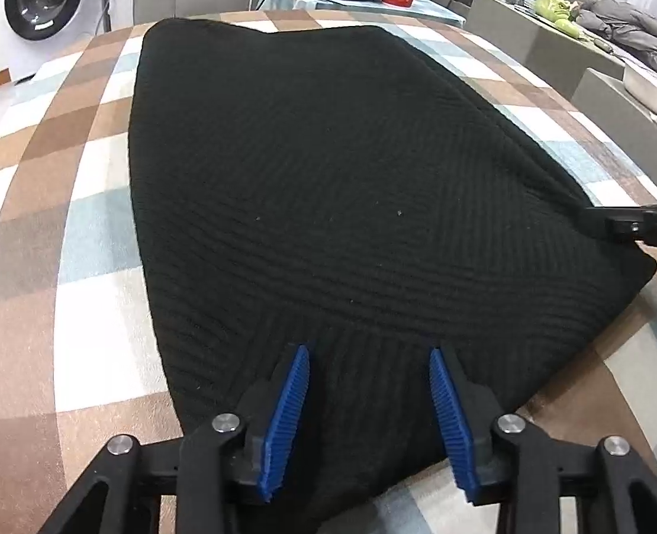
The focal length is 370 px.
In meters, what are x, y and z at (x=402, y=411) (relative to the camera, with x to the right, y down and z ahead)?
(0.027, 0.054, 0.129)

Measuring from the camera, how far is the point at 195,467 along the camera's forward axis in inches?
2.50

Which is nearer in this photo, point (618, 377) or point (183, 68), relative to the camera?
point (618, 377)

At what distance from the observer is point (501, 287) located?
0.169m

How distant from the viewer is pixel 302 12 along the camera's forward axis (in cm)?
51.8

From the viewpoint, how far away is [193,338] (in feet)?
0.440

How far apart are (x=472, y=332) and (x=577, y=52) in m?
1.071

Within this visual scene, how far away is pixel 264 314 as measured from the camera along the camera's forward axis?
14.6cm

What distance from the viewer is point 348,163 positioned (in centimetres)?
21.6

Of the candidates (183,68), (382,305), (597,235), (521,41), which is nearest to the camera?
(382,305)

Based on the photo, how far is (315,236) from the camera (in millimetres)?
175

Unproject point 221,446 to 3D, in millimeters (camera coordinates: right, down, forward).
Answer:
(-24, 39, 71)

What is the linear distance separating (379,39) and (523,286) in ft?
1.014

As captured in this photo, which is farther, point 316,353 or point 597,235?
point 597,235

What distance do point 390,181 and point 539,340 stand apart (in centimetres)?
12.2

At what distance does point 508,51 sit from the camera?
2.696 feet

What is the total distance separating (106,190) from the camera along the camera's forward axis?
0.225 metres

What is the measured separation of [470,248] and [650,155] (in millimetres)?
458

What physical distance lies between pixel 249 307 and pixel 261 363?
2.5cm

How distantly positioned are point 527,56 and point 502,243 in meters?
0.879

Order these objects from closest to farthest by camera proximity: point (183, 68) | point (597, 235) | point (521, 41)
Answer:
point (597, 235), point (183, 68), point (521, 41)

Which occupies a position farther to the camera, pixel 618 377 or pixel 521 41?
pixel 521 41

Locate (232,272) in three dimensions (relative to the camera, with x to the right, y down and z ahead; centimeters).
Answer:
(-4.2, 0.2, 15.5)
